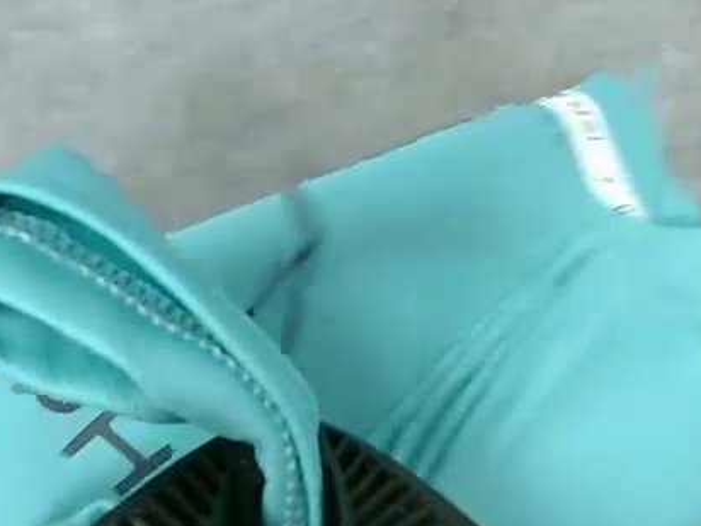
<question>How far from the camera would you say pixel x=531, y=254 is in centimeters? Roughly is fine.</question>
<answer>Looks like 20cm.</answer>
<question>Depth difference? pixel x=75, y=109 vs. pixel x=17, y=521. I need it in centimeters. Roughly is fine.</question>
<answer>Around 5cm deeper.</answer>
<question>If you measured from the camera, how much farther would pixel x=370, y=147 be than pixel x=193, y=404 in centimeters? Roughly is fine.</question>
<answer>About 11cm further away.</answer>
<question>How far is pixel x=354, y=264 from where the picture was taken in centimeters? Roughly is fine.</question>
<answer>Roughly 19cm.</answer>
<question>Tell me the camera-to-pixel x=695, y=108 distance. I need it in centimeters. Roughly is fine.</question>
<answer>Estimated at 26cm.</answer>
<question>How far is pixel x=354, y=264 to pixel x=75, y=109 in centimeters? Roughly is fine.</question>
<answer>That's roughly 9cm.</answer>
